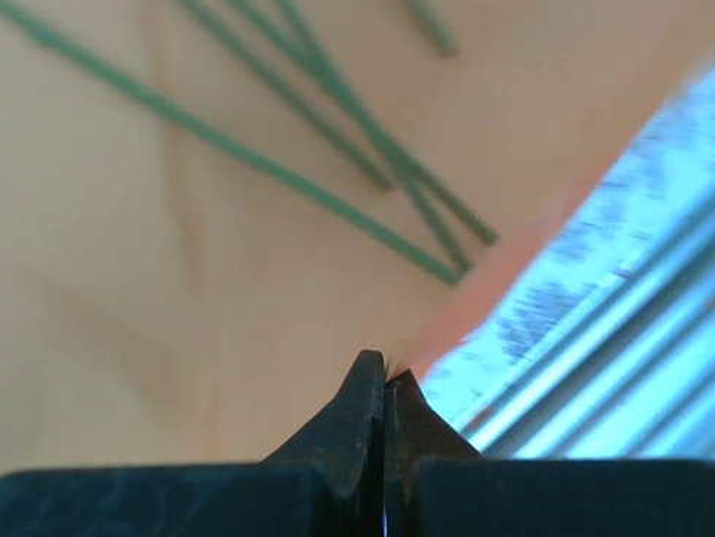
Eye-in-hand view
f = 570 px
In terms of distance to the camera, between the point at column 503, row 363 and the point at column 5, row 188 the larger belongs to the point at column 503, row 363.
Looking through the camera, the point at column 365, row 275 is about twenty-three centimetres away.
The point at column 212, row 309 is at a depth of twenty-two centimetres.
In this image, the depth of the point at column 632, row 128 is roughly twenty-five centimetres.
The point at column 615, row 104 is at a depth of twenty-five centimetres.
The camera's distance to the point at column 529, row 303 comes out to twenty-five centimetres.
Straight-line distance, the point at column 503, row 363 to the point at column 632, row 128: twelve centimetres.
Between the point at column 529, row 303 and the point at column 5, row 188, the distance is twenty-one centimetres.
